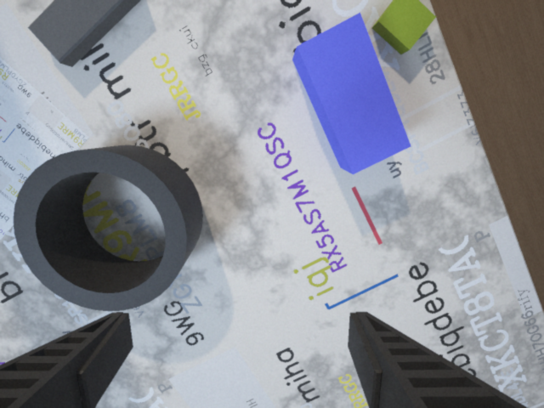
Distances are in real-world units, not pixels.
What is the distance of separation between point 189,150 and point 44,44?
104mm

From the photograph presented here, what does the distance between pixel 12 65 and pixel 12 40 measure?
1.6 centimetres

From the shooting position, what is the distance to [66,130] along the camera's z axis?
0.214 m

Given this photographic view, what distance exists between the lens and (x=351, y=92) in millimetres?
178

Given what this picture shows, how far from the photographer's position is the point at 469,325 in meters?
0.256

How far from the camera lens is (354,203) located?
0.230m

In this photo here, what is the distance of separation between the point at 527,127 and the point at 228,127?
1170 mm

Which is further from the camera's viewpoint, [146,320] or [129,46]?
[146,320]

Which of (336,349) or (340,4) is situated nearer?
(340,4)

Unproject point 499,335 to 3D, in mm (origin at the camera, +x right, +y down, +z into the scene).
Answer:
(192, 111, 259)

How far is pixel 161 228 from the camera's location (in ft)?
0.762

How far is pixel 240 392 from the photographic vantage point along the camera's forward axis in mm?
269

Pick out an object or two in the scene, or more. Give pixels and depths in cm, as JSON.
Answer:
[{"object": "block", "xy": [351, 95], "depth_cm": 17.9}]

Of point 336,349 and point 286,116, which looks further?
point 336,349

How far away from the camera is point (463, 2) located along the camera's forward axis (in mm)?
903

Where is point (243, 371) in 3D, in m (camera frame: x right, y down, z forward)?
(-0.024, 0.143, 0.264)

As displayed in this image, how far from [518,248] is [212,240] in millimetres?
239

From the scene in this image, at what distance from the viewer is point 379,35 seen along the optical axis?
0.665 ft
